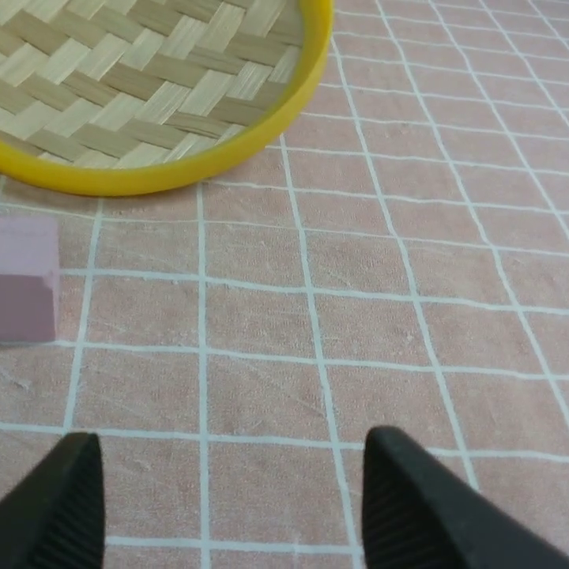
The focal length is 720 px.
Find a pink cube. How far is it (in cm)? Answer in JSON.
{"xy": [7, 255], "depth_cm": 26.0}
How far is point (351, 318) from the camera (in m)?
0.307
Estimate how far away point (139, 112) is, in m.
0.380
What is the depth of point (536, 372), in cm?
29.6
